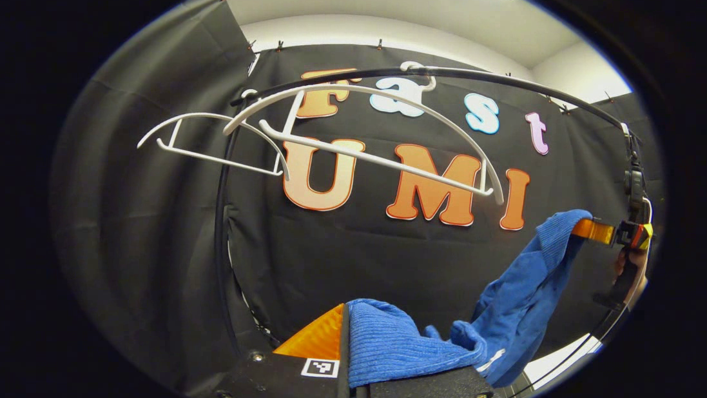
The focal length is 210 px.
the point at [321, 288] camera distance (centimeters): 75.0
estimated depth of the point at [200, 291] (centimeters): 55.9
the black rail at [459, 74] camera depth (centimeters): 21.2
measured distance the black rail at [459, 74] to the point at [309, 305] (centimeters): 96.5
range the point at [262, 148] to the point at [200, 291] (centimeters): 72.4
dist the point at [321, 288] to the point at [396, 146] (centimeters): 68.7
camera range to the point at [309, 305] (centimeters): 76.1
